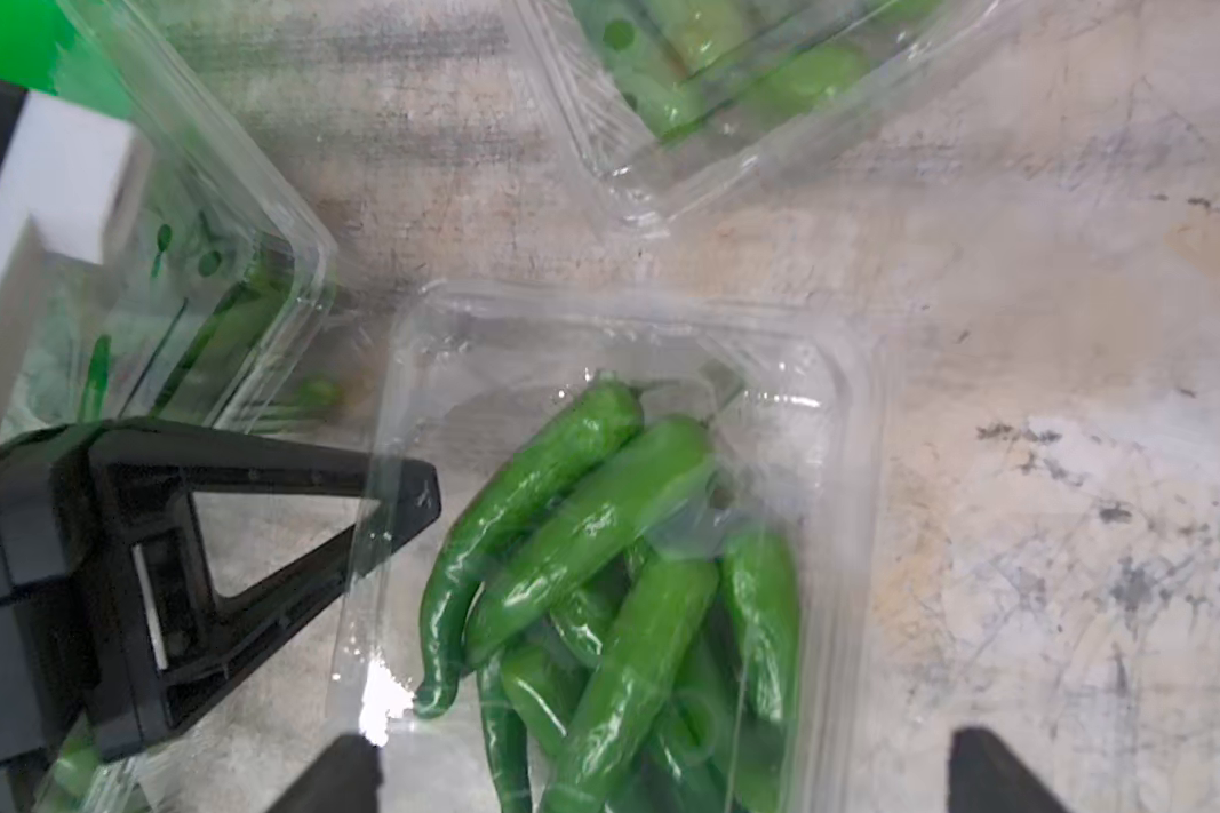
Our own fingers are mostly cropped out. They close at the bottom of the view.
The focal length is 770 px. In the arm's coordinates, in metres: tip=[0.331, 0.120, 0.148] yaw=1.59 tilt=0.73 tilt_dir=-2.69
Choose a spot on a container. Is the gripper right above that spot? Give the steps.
Container: at (836, 406)
Spot straight below the gripper: (836, 628)
Gap right in the image ≈ 0.003 m
Gap up in the image ≈ 0.060 m
Image right, in the arm's axes = (cos(yaw), sin(yaw)) = (cos(1.59), sin(1.59)) = (-0.019, 1.000)
Image up, in the arm's axes = (-sin(yaw), cos(yaw)) = (-1.000, -0.019)
Move = gap right · image right + gap up · image up = 0.003 · (-0.019, 1.000) + 0.060 · (-1.000, -0.019) = (-0.060, 0.002) m
Target = tip + move = (0.331, 0.120) + (-0.060, 0.002) = (0.271, 0.122) m
Distance to move = √((-0.060)² + 0.002²) = 0.060 m
Lined up (within 0.02 m)? 0.060 ≥ 0.02, so no
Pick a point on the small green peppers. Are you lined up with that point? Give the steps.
Small green peppers: at (638, 674)
Spot straight below the gripper: (836, 628)
Gap right in the image ≈ -0.045 m
Gap up in the image ≈ -0.008 m
Image right, in the arm's axes = (cos(yaw), sin(yaw)) = (cos(1.59), sin(1.59)) = (-0.019, 1.000)
Image up, in the arm's axes = (-sin(yaw), cos(yaw)) = (-1.000, -0.019)
Move = gap right · image right + gap up · image up = -0.045 · (-0.019, 1.000) + (-0.008) · (-1.000, -0.019) = (0.009, -0.045) m
Target = tip + move = (0.331, 0.120) + (0.009, -0.045) = (0.340, 0.075) m
Distance to move = √(0.009² + (-0.045)²) = 0.046 m
Lined up (within 0.02 m)? 0.046 ≥ 0.02, so no
